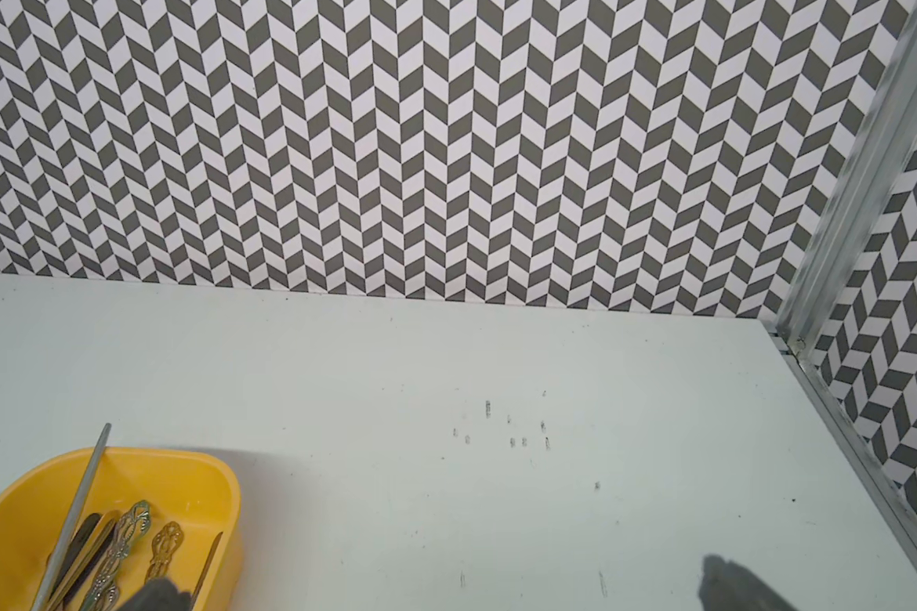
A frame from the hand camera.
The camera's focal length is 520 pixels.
**Left or right: which way must the jaws travel to line up with the yellow storage box at pixel (221, 489)?**
left

**how far do the fingers have to go forward to get to the yellow storage box at pixel (221, 489)
Give it in m. A rough figure will do.**
0.21

